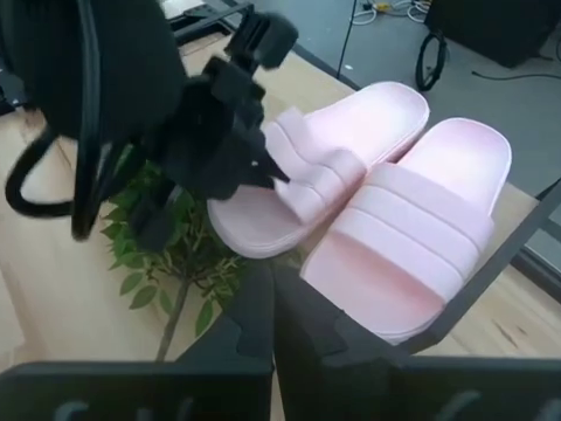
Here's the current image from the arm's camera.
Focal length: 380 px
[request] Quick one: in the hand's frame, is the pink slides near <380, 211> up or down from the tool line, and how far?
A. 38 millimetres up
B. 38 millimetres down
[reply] B
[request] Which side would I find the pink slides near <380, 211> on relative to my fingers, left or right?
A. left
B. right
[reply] B
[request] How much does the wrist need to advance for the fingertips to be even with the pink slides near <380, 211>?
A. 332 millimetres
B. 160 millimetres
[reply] B
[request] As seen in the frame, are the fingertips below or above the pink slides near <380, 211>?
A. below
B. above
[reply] A
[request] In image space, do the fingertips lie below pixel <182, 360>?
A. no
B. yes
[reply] A
